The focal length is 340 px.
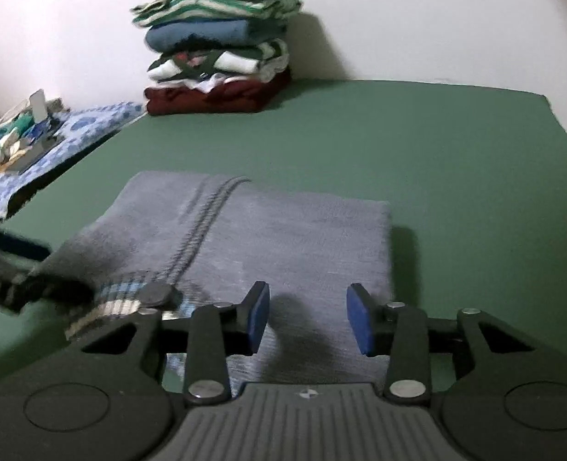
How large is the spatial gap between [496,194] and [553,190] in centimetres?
8.0

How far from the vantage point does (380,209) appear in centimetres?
22.5

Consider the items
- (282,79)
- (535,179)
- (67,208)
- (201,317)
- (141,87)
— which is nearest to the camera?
(201,317)

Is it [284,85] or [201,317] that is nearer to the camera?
[201,317]

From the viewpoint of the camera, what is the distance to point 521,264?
0.23m

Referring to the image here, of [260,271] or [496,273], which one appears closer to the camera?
[260,271]

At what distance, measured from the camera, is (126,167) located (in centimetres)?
45.4

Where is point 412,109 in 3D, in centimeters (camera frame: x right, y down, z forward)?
(20.1, -18.8, 48.4)

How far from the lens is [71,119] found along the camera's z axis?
0.74 metres

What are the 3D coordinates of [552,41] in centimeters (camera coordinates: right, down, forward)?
(50.2, -34.7, 41.9)

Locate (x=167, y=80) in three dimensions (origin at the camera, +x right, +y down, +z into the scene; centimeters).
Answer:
(-21.9, -26.9, 56.2)

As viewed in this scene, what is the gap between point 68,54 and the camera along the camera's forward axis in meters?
0.81

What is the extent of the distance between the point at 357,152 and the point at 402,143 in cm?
6.2

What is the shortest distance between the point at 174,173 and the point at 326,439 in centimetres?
27.6

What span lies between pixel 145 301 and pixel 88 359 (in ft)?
0.44

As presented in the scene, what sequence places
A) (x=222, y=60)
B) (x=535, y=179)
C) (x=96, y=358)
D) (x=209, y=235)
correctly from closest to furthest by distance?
(x=96, y=358) < (x=209, y=235) < (x=535, y=179) < (x=222, y=60)

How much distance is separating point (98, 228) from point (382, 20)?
587mm

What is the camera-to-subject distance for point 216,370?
0.217ft

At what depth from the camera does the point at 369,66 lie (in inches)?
23.77

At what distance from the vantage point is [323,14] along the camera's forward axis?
564mm

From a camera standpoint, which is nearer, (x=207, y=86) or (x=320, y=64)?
(x=207, y=86)

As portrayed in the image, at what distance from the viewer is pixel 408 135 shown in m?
0.42

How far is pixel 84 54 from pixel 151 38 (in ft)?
1.61
